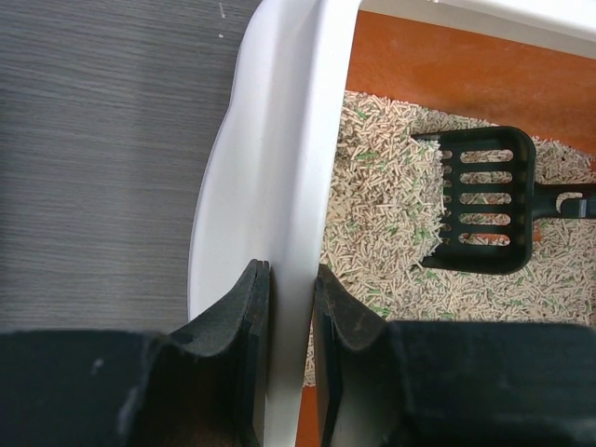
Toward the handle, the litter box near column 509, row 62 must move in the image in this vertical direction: down.
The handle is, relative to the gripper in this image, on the right.
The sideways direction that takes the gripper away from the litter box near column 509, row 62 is left.
